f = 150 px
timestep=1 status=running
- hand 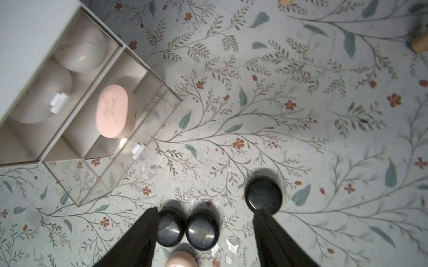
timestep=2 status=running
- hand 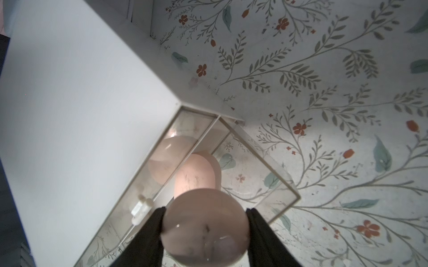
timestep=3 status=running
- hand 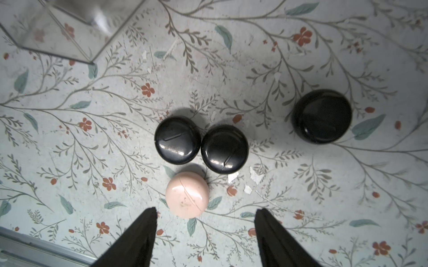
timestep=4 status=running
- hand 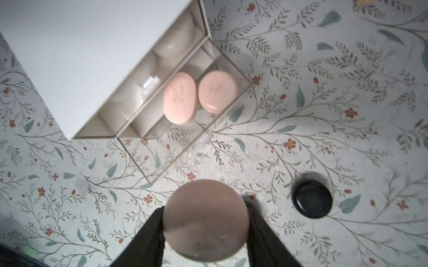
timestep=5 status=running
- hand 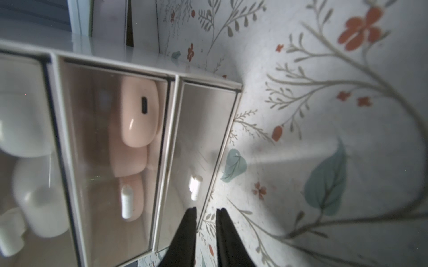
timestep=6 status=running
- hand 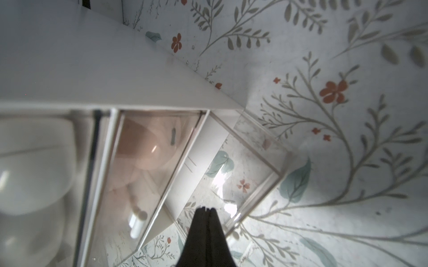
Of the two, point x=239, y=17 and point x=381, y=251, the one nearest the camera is point x=381, y=251.
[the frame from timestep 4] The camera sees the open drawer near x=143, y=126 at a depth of 8.5 in.
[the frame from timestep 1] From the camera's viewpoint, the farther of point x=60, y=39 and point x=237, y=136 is point x=237, y=136.
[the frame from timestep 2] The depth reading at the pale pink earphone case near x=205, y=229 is 2.9 in.
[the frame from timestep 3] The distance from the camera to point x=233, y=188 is 7.0 in.
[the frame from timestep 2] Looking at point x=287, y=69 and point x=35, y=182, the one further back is point x=287, y=69.
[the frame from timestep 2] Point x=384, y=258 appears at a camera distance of 5.5 in.
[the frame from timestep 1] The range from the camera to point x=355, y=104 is 8.2 in.
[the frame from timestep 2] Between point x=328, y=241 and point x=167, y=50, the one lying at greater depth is point x=167, y=50.
